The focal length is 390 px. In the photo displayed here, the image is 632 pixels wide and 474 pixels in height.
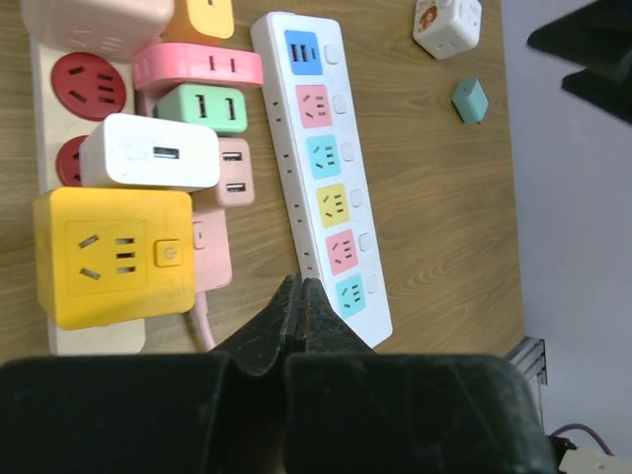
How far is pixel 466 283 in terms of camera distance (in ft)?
1.789

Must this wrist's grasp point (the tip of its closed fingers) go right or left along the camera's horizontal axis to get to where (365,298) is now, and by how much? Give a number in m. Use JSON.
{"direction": "right", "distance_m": 0.050}

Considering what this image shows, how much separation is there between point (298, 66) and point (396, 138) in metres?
0.169

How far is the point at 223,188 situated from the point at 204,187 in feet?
0.077

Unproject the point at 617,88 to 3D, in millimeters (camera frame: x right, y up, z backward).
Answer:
(249, 128, -318)

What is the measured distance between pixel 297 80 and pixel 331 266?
0.154 meters

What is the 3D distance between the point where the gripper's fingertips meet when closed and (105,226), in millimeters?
89

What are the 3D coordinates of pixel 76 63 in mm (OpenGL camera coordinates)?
(-130, 96, -205)

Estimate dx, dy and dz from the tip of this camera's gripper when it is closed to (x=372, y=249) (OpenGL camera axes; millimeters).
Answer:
(57, 10, -217)

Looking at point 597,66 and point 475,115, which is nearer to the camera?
point 597,66

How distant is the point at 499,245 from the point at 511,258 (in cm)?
5.2

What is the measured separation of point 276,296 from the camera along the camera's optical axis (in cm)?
12.2

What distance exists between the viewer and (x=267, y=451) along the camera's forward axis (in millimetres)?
67

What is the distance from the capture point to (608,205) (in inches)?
23.01

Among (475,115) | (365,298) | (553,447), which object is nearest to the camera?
(365,298)

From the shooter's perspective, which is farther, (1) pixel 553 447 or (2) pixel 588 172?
(2) pixel 588 172

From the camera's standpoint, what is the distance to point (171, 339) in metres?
0.271

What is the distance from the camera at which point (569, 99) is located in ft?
1.937

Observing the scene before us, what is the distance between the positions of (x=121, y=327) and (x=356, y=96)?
0.995 feet

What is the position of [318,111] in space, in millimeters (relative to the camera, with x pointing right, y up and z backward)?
(0, 109, -320)

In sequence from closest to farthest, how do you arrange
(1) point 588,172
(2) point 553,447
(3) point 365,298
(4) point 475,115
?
(3) point 365,298
(2) point 553,447
(4) point 475,115
(1) point 588,172

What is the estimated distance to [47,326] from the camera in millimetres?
223

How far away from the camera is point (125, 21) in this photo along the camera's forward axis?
0.175 m

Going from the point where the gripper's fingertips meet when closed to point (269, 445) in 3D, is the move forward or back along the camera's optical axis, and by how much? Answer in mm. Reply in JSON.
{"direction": "back", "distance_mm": 83}

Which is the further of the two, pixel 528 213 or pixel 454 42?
pixel 528 213

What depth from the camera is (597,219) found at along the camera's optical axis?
0.599 metres

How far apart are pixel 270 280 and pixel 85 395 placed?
29.5 centimetres
